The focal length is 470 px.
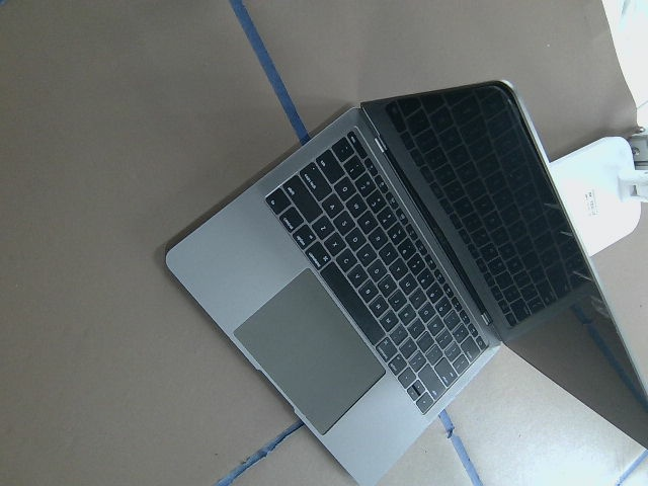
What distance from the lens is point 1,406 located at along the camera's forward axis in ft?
1.091

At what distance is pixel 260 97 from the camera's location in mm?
386

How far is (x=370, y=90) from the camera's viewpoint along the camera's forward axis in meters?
0.426

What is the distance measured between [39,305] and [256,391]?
183 millimetres

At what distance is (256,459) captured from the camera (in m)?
0.418

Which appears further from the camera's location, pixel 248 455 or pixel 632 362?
pixel 248 455

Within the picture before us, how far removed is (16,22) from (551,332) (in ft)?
1.475

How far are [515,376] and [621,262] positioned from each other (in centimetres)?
21.2

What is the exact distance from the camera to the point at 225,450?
405 millimetres

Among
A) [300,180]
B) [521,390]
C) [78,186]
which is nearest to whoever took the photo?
[78,186]

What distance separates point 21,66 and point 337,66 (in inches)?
9.38

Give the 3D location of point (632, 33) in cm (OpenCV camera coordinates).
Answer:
(37.0, -25.5, 56.2)

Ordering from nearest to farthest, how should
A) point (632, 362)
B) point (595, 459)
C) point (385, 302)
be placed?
point (632, 362)
point (385, 302)
point (595, 459)

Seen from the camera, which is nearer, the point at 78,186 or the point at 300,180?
the point at 78,186

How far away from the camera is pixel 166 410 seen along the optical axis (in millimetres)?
381

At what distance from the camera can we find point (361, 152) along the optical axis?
1.389 ft

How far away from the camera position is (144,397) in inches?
14.67

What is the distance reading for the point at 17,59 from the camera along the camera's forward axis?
1.034 feet

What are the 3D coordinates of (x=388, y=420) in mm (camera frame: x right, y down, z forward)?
(63, 173, 465)

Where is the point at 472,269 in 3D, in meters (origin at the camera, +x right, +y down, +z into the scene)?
(0.137, 0.022, 0.438)

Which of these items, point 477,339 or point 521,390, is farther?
point 521,390

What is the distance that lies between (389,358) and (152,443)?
22.2 cm

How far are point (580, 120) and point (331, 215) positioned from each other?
334mm
